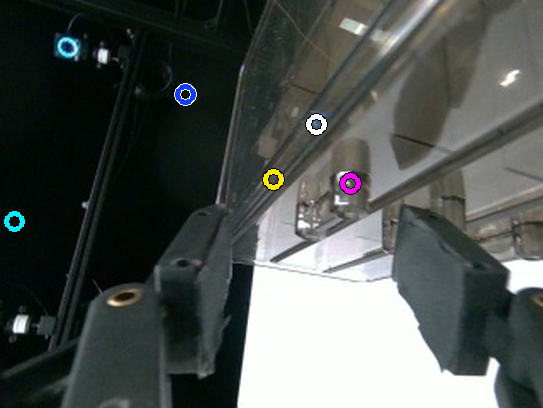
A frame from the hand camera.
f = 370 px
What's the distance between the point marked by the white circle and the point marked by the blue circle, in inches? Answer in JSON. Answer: {"estimate_in": 49.3}
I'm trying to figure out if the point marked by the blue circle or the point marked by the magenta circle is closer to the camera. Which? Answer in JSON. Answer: {"estimate": "point marked by the magenta circle"}
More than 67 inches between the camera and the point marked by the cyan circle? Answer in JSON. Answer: {"estimate": false}
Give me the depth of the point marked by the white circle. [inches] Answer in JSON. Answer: {"estimate_in": 2.8}
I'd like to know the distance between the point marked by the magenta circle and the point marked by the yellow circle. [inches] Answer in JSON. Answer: {"estimate_in": 0.8}
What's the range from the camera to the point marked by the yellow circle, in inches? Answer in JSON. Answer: {"estimate_in": 3.6}
